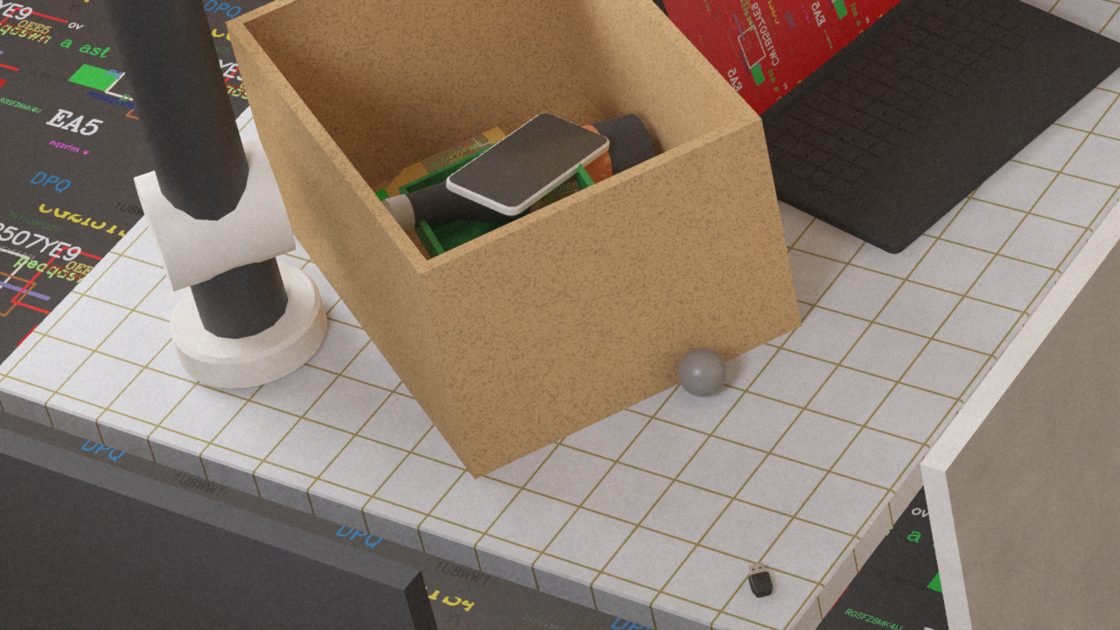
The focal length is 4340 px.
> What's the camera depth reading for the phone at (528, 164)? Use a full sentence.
The scene depth at the phone at (528, 164) is 11.7 feet.
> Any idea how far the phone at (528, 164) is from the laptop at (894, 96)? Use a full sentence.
The real-world distance between the phone at (528, 164) and the laptop at (894, 96) is approximately 1.2 feet.
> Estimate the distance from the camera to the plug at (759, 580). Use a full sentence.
The range from the camera to the plug at (759, 580) is 10.9 feet.
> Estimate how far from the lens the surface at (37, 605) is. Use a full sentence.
The scene depth at the surface at (37, 605) is 10.1 feet.
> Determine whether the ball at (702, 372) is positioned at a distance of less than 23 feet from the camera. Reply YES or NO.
YES
